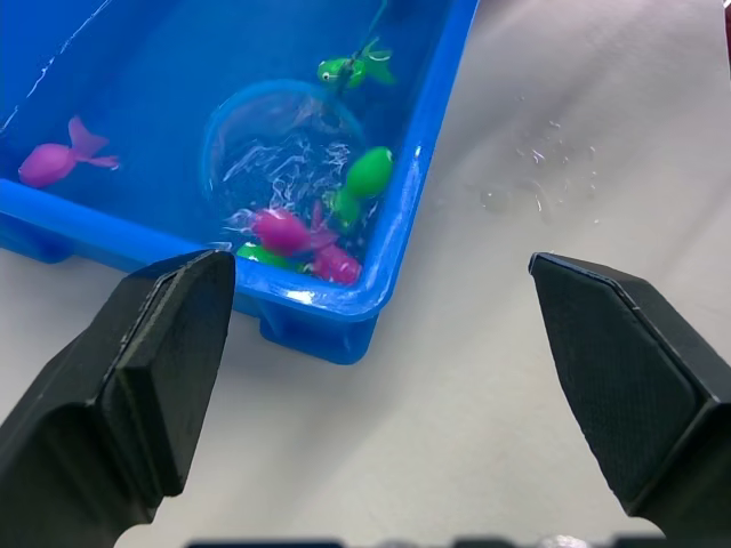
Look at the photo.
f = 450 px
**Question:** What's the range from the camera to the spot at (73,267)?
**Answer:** 7.5 inches.

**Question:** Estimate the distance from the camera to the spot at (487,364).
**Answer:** 7.9 inches.

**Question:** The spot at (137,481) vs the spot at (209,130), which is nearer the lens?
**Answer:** The spot at (137,481).

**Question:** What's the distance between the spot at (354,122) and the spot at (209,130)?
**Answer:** 2.7 inches.

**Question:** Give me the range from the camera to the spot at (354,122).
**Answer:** 8.6 inches.

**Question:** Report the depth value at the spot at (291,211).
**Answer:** 7.5 inches.

